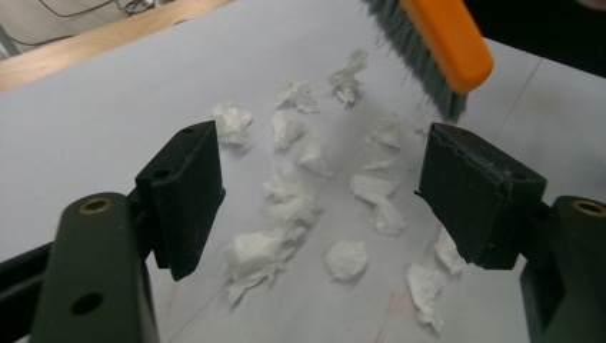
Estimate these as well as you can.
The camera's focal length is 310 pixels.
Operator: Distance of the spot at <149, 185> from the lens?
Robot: About 7.5 centimeters
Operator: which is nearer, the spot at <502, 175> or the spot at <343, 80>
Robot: The spot at <502, 175>
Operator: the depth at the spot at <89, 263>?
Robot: About 5.7 centimeters
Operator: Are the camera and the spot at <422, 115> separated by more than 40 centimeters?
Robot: Nope
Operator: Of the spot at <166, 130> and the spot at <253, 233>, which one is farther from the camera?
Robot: The spot at <166, 130>
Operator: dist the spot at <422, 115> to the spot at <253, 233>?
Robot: About 21.5 centimeters
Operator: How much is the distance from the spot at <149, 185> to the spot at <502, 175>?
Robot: About 8.7 centimeters
